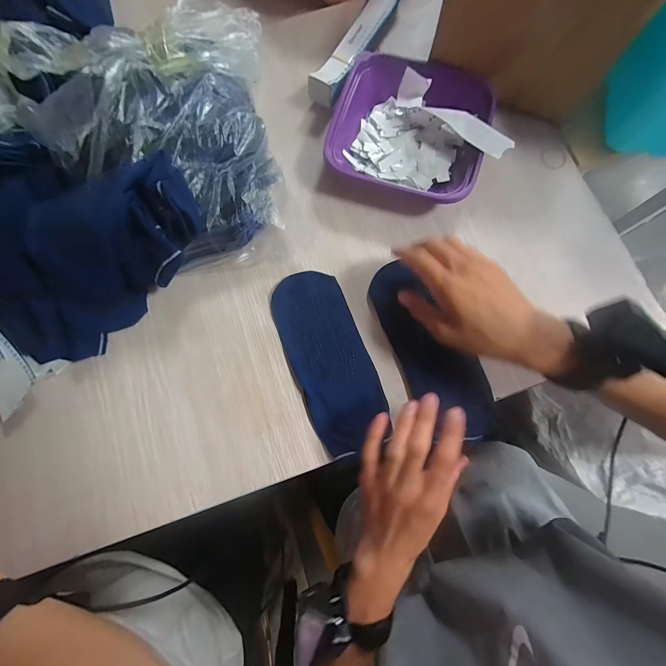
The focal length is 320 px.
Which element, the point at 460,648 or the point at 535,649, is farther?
the point at 460,648

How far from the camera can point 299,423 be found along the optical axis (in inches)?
13.74

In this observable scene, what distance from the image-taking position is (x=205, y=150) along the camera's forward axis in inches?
13.27

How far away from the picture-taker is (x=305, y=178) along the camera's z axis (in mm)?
414

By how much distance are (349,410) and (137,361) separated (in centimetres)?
25.1

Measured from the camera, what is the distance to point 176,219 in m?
0.32

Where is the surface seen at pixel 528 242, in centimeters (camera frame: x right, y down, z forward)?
(24.4, -11.3, 39.4)

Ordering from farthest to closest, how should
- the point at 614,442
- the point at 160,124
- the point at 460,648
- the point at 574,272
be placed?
the point at 614,442 > the point at 574,272 > the point at 160,124 > the point at 460,648

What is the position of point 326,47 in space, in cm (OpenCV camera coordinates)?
(-0.9, -41.4, 45.8)

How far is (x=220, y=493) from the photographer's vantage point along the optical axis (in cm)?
33.6

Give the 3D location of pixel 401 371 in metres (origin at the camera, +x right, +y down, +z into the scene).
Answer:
(0.078, 0.044, 0.359)

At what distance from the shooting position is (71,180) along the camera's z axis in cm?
33.2

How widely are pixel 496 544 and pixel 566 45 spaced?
1.902 feet

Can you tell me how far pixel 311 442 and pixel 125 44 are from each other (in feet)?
1.59

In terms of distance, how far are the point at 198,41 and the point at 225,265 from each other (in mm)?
258

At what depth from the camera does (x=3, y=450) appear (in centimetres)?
35.0

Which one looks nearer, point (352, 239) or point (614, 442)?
point (352, 239)

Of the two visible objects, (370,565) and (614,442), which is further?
(614,442)

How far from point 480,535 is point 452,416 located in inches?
8.71

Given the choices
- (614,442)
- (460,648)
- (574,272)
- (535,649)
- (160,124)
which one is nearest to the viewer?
(535,649)

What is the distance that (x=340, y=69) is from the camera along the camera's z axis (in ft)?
1.34

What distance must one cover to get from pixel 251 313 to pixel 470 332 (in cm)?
24.1

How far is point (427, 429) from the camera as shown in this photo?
0.920 ft
